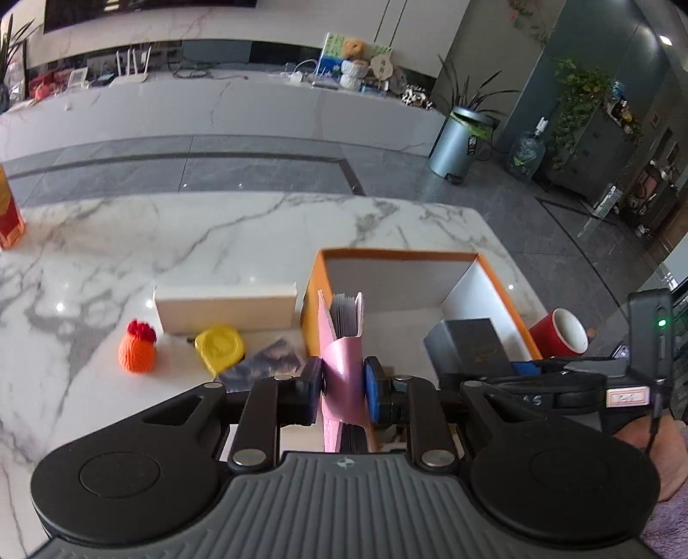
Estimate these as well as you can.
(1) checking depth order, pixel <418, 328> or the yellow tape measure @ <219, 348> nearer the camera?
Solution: That's the yellow tape measure @ <219, 348>.
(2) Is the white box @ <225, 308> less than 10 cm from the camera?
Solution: No.
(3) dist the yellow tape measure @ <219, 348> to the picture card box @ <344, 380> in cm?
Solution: The distance is about 22.9 cm.
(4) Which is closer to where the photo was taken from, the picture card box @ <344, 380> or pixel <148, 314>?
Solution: That's the picture card box @ <344, 380>.
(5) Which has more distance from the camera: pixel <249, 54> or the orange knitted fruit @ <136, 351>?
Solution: That's pixel <249, 54>.
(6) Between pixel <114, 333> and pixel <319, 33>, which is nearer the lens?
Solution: Pixel <114, 333> is closer to the camera.
